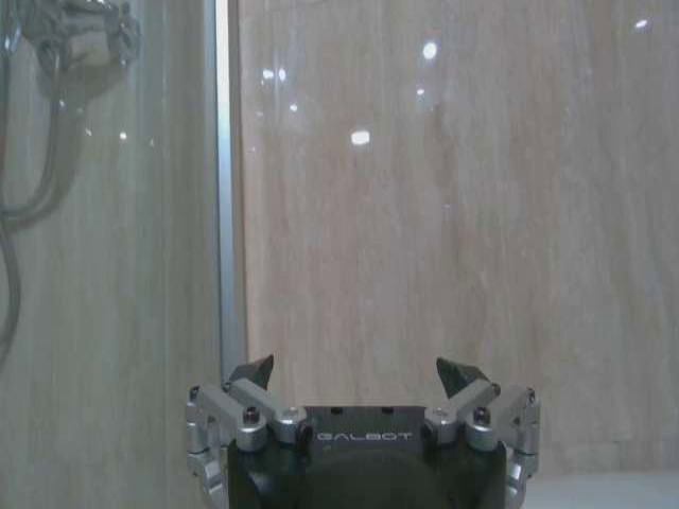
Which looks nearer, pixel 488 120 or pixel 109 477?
pixel 109 477

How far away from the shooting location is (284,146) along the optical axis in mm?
605

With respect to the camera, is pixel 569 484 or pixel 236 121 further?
pixel 236 121

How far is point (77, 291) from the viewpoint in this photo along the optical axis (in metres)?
0.606

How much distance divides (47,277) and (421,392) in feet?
2.186

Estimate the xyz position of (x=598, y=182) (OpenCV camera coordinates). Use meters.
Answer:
(0.423, -0.099, 0.554)

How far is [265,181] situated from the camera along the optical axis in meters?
0.600

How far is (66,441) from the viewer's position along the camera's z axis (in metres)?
0.577

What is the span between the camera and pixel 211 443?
0.146 m

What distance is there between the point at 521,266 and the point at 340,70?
0.398 meters

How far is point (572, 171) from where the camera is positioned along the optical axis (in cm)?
56.0

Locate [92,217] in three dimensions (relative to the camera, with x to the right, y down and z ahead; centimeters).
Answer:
(-44.4, -6.2, 61.7)

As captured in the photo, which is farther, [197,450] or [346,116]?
[346,116]

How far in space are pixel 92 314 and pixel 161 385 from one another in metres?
0.229

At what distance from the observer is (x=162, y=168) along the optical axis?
0.484 m

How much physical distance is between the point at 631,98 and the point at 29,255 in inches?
41.79

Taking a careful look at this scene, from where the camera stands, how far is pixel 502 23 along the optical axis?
1.944 ft

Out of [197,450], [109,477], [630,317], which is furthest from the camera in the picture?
[630,317]

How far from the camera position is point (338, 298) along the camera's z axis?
0.566m

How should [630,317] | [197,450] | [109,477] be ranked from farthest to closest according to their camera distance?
[630,317]
[109,477]
[197,450]

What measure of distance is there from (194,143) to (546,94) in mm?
575

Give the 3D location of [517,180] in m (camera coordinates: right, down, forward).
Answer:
(0.294, -0.103, 0.567)

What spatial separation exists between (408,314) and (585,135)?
0.370 m
